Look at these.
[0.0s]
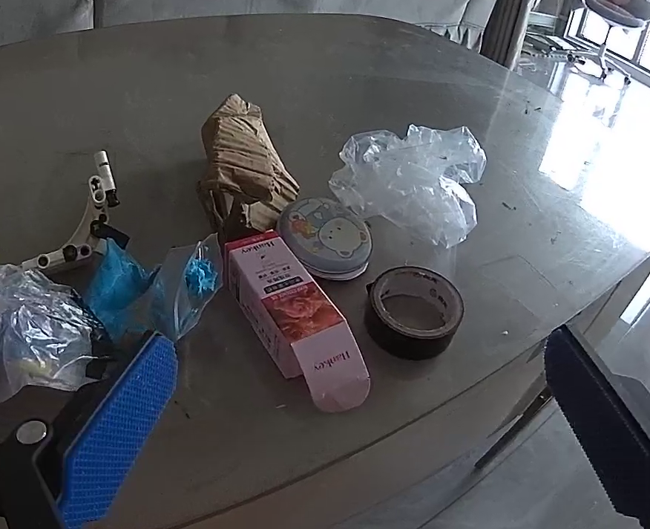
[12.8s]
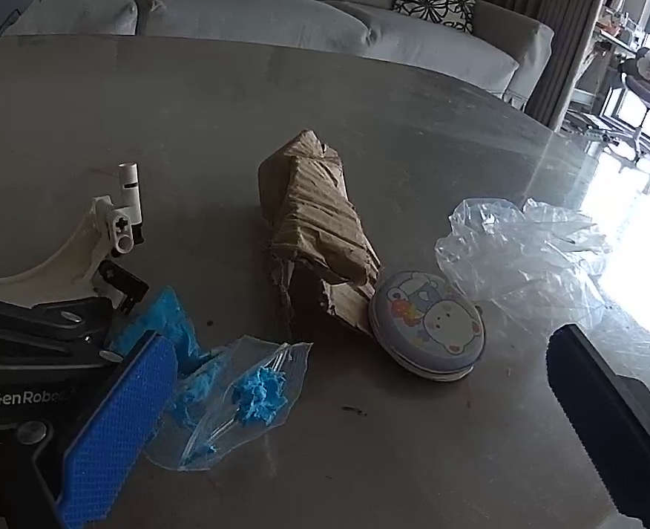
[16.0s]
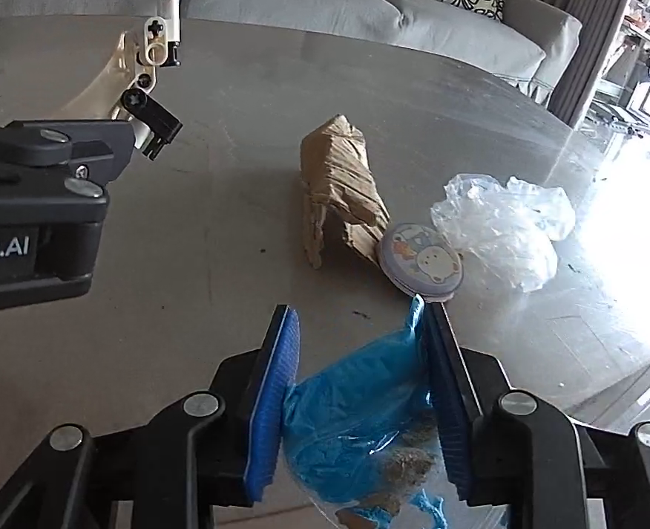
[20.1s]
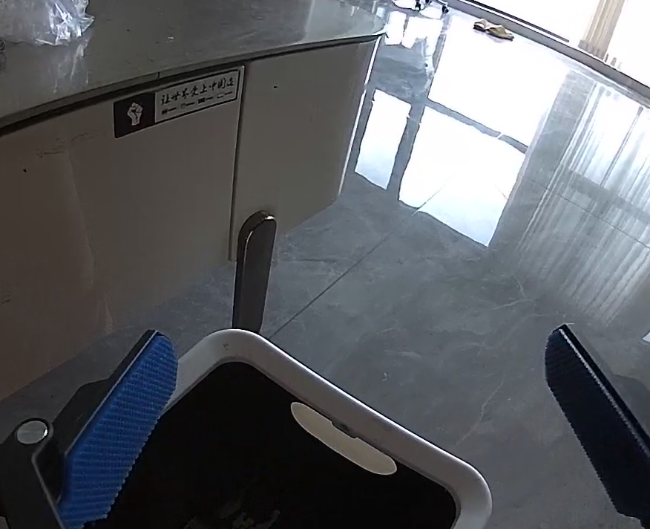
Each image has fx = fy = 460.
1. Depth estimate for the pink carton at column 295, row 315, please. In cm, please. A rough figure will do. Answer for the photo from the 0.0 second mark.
20
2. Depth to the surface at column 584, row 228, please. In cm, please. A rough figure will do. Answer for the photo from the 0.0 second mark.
33
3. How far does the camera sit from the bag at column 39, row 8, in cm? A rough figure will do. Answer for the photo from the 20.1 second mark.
25
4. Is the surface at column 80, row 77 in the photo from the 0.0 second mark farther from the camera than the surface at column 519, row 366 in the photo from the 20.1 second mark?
no
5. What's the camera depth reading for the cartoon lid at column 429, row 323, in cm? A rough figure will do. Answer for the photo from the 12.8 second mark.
20
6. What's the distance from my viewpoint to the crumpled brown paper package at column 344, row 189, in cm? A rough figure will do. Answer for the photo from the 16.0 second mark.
25
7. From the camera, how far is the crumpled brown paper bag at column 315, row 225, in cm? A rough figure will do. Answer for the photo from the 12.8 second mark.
18
